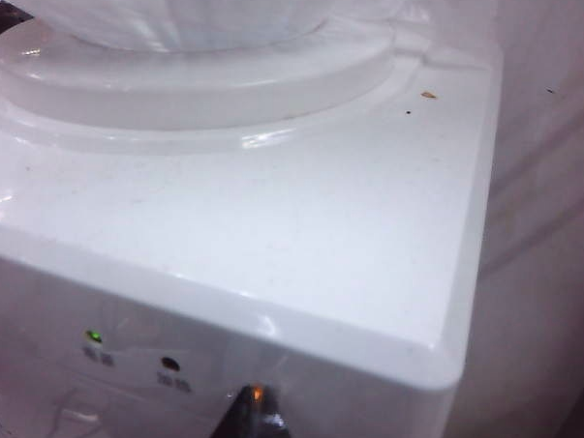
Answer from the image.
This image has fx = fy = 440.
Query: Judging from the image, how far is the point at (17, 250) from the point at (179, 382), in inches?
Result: approx 2.2 inches
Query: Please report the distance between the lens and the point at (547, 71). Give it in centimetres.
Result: It's 30.7 centimetres away.
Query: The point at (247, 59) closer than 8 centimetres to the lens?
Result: no
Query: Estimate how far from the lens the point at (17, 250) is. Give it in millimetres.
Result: Close to 117 millimetres.
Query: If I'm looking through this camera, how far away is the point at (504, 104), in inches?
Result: I'd estimate 13.0 inches.
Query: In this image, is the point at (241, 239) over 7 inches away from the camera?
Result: no
